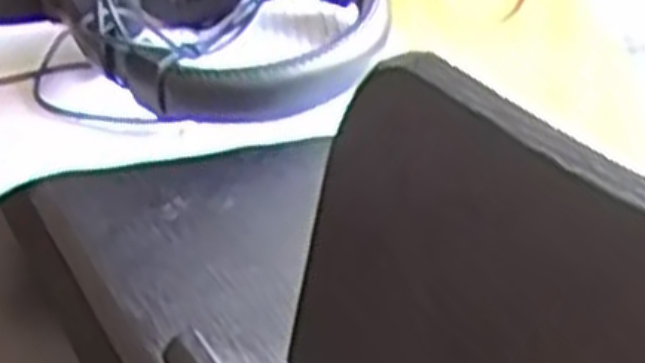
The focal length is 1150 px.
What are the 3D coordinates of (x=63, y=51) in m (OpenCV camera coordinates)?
(-0.161, -0.081, 0.706)

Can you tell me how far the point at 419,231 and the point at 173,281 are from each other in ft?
0.53

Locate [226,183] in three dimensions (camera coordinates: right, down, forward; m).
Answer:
(-0.046, 0.001, 0.546)

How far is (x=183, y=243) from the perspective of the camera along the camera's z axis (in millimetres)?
504

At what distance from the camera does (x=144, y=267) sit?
1.601ft

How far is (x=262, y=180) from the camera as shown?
538 mm

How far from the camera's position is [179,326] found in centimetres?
44.2

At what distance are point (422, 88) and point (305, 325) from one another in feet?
0.34

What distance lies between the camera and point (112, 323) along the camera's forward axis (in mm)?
460

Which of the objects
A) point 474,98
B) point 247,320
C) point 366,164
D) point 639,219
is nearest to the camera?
point 639,219

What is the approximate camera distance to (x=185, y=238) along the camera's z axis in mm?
506

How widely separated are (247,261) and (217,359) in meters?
0.07

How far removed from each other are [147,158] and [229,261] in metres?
0.12

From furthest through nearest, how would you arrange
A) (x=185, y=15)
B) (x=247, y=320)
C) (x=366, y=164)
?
(x=185, y=15)
(x=247, y=320)
(x=366, y=164)

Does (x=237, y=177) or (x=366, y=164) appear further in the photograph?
(x=237, y=177)

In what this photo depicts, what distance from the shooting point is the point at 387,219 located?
35.7 cm

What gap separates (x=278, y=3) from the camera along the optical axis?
2.267 ft

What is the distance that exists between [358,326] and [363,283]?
0.049 ft

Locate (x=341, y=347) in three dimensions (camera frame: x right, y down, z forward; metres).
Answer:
(0.006, 0.055, 0.382)

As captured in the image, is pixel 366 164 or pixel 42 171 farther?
pixel 42 171

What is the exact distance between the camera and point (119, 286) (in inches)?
18.76

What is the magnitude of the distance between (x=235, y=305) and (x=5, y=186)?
7.72 inches
